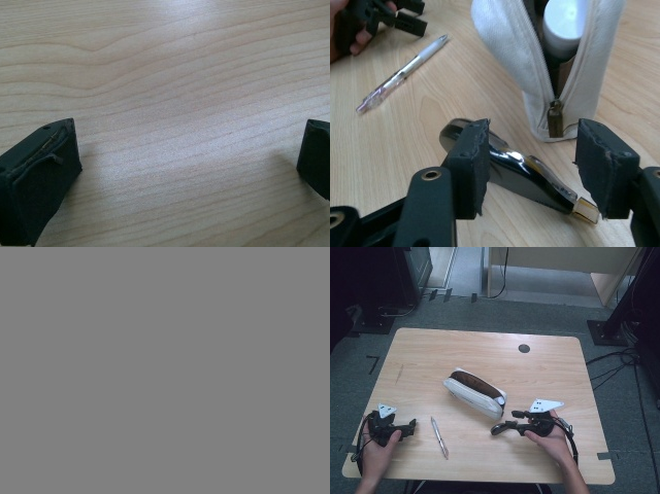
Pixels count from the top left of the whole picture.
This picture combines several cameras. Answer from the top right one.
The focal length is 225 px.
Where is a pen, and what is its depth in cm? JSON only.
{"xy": [403, 74], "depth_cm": 26.2}
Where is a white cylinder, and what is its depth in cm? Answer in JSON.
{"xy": [562, 24], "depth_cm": 10.6}
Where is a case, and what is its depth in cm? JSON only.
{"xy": [514, 62], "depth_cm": 11.5}
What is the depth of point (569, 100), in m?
0.128
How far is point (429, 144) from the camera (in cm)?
18.9
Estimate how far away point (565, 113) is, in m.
0.136
